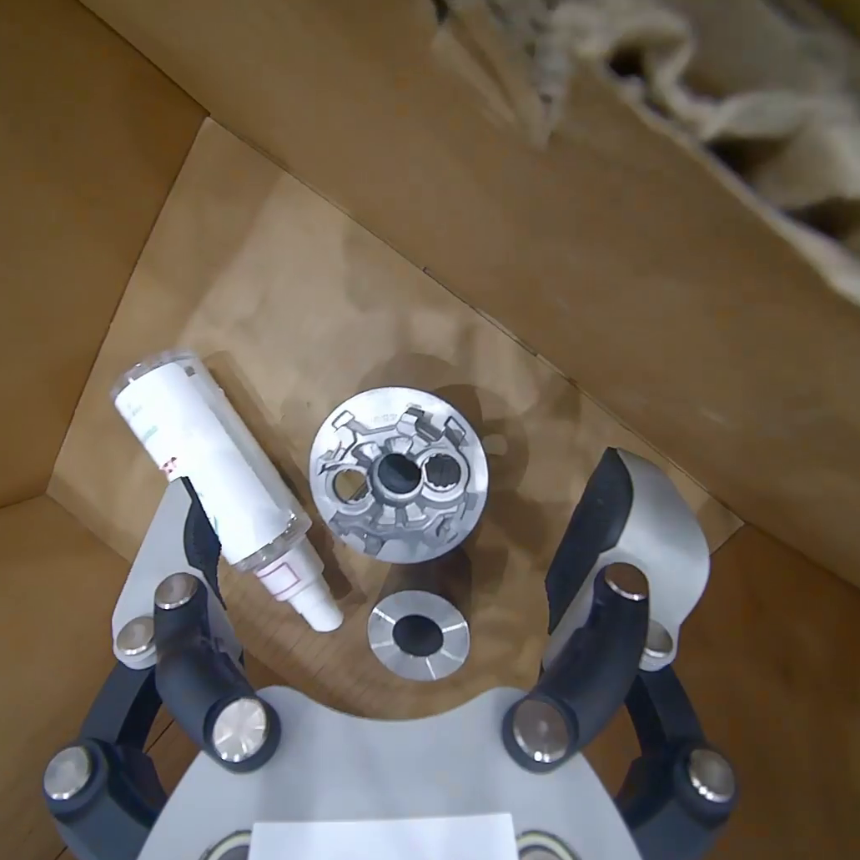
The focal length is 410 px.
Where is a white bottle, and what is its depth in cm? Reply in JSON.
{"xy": [213, 472], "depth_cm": 15.7}
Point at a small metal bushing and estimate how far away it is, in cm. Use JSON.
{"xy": [418, 634], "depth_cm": 14.6}
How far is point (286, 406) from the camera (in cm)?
18.7
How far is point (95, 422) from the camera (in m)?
0.202
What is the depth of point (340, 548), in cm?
19.6
